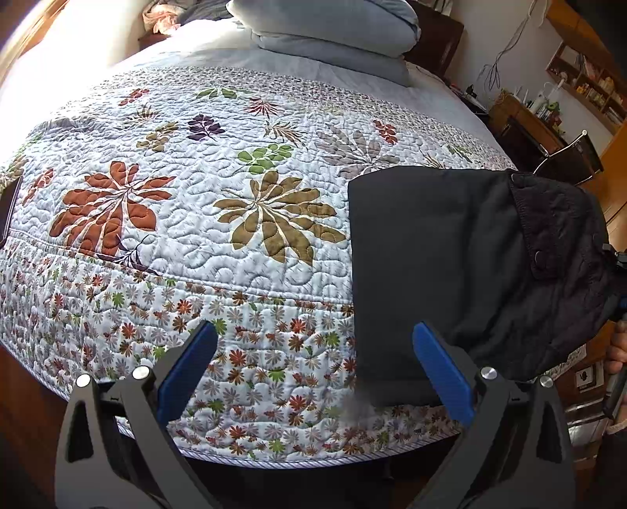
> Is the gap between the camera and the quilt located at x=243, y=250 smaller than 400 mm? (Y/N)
Y
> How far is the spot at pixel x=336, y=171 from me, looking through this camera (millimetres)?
Approximately 333 mm
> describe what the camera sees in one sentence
A gripper with blue pads is in front of a bed with a leaf-patterned quilt, with a dark folded garment lying on the right side.
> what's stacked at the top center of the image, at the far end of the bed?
light grey pillows
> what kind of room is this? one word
Bedroom
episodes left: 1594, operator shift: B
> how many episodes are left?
There are 1594 episodes left.
